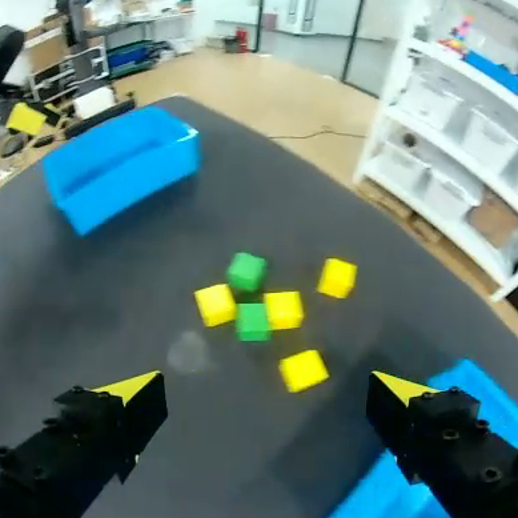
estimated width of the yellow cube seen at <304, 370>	39 mm.
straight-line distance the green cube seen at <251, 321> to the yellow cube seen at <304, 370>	70 mm.
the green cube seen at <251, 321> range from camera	272 mm.
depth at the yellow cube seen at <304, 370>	250 mm.
